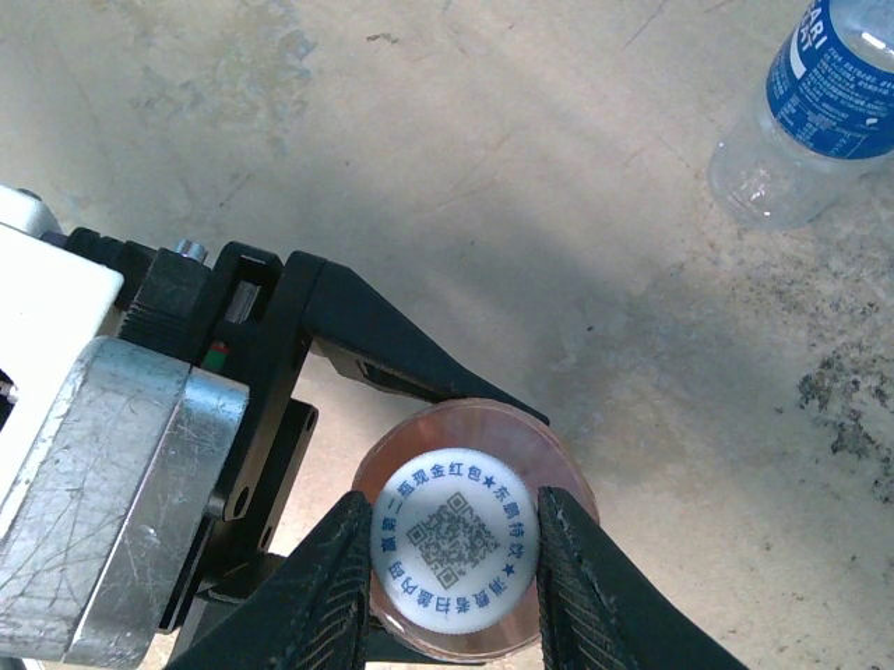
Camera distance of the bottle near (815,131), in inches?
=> It's 8.6 inches away.
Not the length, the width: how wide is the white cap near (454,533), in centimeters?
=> roughly 2.8 centimeters
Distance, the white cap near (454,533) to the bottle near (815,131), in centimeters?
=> My estimate is 22.6 centimeters.
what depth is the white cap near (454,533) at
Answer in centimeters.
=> Estimated at 9.0 centimeters.
